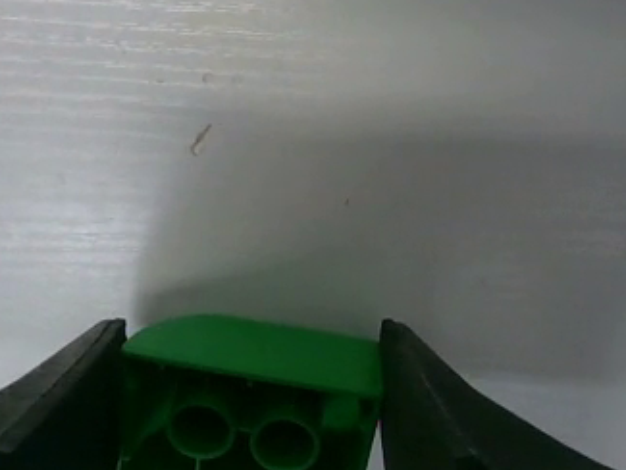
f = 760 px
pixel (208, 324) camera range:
5.9 in
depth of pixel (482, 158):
5.5 in
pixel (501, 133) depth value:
5.4 in
